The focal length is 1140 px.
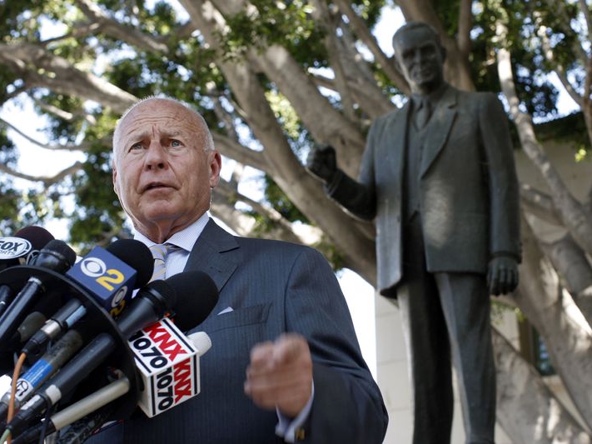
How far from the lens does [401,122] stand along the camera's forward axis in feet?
24.2

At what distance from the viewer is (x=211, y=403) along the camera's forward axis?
263 cm

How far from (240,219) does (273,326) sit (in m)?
10.1

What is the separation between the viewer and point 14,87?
1427 centimetres

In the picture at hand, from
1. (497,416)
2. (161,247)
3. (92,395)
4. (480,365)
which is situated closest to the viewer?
(92,395)

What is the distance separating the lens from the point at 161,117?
3218 mm

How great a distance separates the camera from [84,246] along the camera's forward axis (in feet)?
51.3

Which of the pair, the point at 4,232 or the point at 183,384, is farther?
the point at 4,232

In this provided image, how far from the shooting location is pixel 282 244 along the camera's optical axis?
118 inches

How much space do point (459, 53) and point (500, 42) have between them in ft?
2.30

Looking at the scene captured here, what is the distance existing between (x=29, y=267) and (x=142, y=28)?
13.3m

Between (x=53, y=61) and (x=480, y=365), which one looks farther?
(x=53, y=61)

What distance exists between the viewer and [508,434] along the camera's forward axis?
10.3 m

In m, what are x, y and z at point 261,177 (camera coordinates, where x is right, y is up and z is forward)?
(-0.46, 0.59, 15.32)

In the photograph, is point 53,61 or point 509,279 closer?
point 509,279

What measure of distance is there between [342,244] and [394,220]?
3.88 m

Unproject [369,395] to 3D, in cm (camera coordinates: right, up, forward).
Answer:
(16, -39, 256)

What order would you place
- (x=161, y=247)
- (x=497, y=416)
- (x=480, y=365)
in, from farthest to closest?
(x=497, y=416) > (x=480, y=365) > (x=161, y=247)

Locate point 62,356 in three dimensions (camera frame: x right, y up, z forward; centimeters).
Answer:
(-42, -24, 207)

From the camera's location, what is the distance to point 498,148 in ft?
23.0

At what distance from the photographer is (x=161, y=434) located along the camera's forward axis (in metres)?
2.58

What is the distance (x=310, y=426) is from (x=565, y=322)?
805 centimetres

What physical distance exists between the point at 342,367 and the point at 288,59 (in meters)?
8.85
